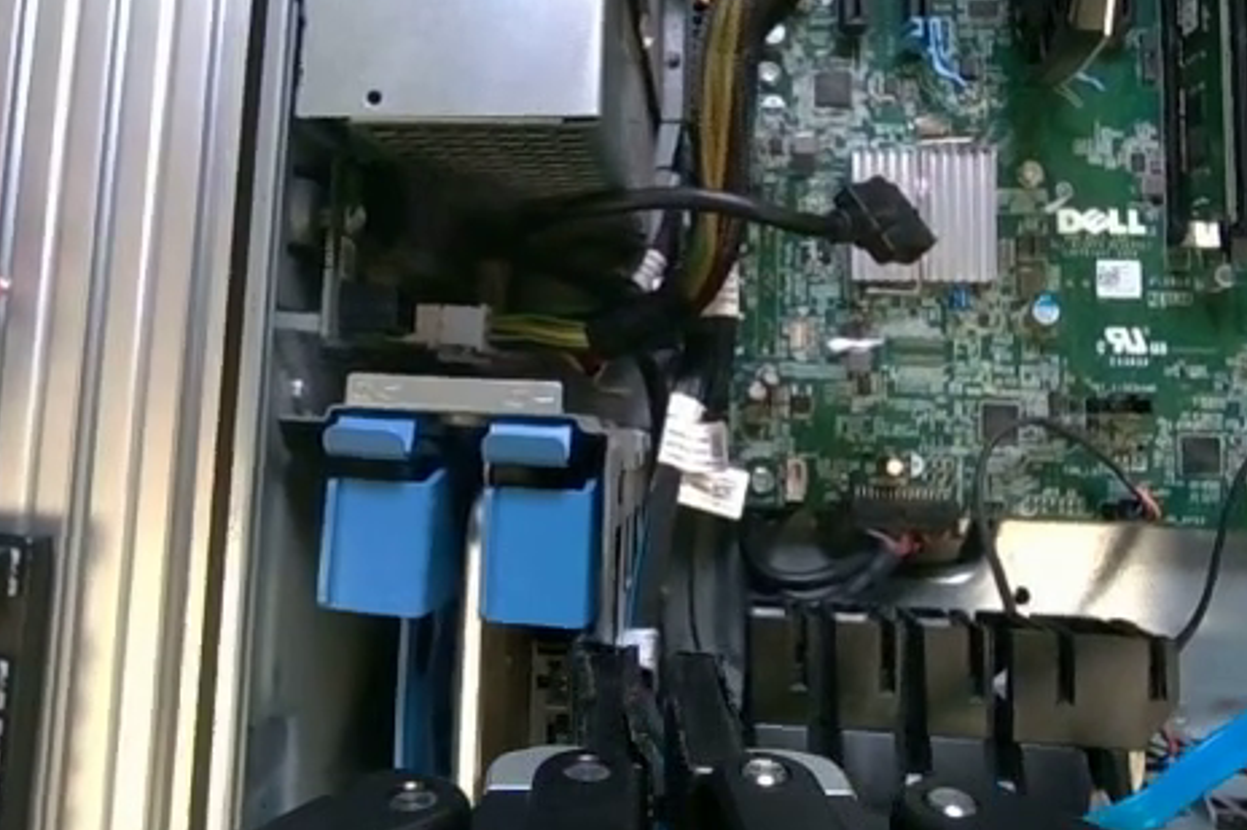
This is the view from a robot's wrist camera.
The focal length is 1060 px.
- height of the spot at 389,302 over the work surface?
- 5.6 in.
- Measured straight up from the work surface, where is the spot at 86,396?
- 0.0 in.
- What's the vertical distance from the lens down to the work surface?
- 14.4 in.
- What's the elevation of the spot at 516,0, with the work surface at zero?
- 6.6 in.
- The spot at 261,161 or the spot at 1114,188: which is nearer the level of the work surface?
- The spot at 1114,188.
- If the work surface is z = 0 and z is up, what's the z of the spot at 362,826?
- 10.9 in.
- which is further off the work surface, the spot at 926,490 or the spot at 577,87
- The spot at 577,87.
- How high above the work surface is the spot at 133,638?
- 0.0 in.
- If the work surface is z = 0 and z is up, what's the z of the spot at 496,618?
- 6.2 in.
